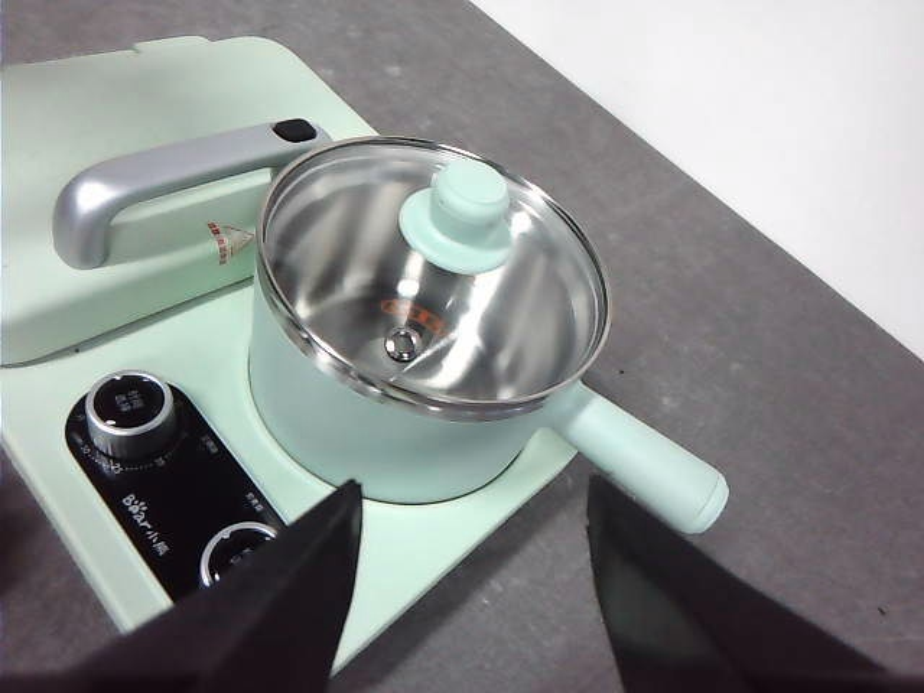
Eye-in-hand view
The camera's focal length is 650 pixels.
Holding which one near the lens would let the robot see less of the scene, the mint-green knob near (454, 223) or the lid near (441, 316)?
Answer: the lid
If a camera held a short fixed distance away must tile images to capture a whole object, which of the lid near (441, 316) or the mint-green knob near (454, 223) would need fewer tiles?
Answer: the mint-green knob
